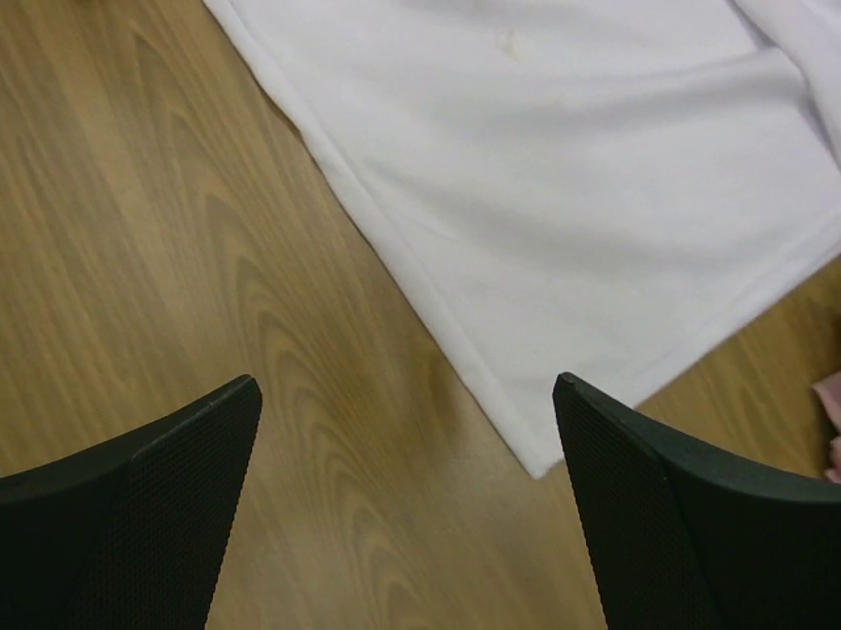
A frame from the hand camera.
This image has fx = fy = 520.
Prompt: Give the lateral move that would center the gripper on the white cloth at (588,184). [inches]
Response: 3.7 to the right

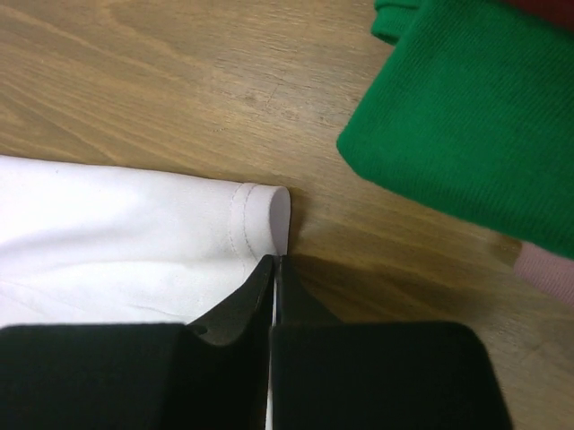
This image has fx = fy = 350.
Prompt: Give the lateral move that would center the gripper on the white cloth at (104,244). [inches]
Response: 3.8 to the left

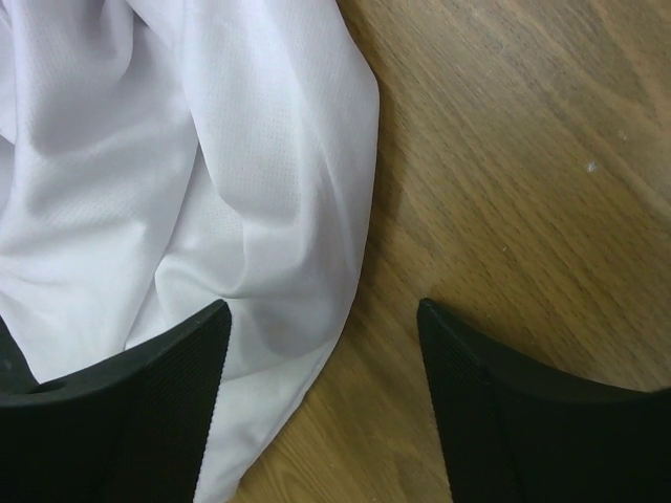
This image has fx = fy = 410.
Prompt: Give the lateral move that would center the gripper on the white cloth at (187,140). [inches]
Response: 2.0 to the left

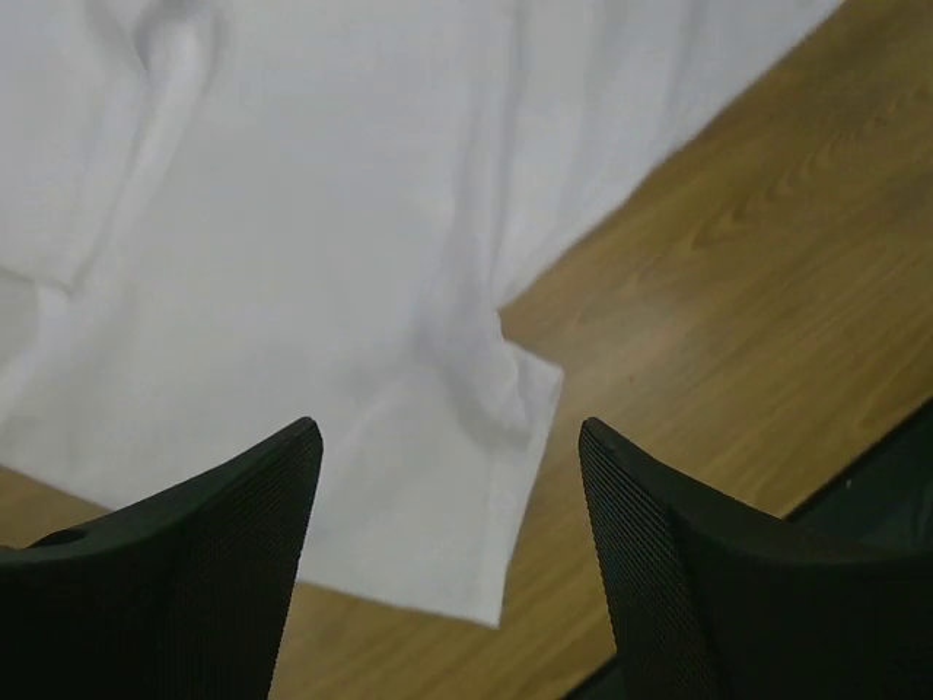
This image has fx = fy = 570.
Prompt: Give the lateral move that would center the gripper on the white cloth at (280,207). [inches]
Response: 3.5 to the left

